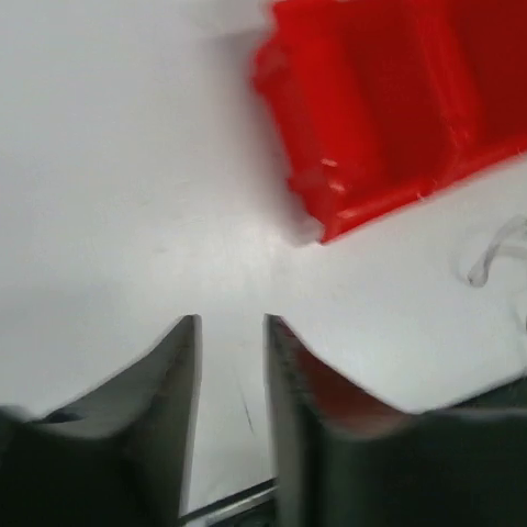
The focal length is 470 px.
Would the gripper have to move left or right to meet the red plastic bin at (416,88)?
1. right 2. left

1

Determine if the end effector, advanced 20cm along its pointing direction, would still be short of the red plastic bin at (416,88).
1. Yes 2. No

1

